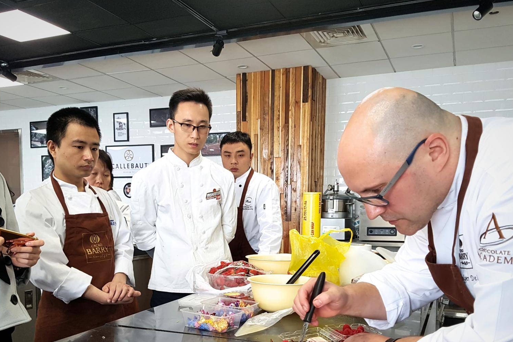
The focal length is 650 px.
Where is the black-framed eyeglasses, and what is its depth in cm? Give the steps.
Location: (388, 186)
Edges: (367, 203), (427, 139)
Span in the image = √((427 - 367)² + (203 - 139)²) = 88 px
Physical span ≈ 15.6 cm
Depth = focal length · physical span / span in the image = 650 · 15.6 / 88 = 115.2 cm
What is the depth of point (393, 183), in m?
1.116
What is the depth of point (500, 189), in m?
1.018
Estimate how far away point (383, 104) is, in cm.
110.6
